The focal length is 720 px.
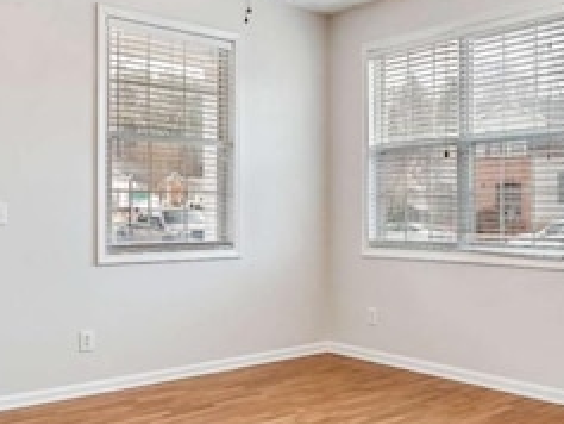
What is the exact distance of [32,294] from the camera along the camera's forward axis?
4646mm

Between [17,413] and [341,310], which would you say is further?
[341,310]

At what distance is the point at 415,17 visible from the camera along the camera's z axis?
506 cm

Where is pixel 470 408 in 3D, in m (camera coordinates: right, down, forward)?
(1.10, 1.14, 4.05)

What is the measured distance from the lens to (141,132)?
505cm

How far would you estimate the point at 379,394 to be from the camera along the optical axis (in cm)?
446

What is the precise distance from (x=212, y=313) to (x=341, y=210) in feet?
4.23

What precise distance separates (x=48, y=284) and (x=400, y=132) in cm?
252

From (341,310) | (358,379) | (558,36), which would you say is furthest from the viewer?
(341,310)

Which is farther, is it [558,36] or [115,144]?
[115,144]

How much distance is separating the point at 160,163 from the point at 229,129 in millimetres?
569

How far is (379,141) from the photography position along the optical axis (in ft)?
17.8

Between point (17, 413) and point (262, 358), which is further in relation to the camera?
point (262, 358)

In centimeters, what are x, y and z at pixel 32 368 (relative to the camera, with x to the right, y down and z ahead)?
(-142, 92, 463)

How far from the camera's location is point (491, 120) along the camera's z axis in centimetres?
454

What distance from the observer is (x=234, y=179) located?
539 centimetres

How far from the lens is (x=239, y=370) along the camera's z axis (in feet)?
17.4

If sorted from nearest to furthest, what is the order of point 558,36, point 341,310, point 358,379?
1. point 558,36
2. point 358,379
3. point 341,310

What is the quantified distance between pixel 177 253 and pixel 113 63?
4.31ft

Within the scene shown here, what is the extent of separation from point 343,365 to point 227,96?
2147 millimetres

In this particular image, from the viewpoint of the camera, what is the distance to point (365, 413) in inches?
160

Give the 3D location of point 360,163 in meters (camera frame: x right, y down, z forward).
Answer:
(0.63, -0.38, 5.57)

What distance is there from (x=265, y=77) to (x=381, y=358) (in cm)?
228
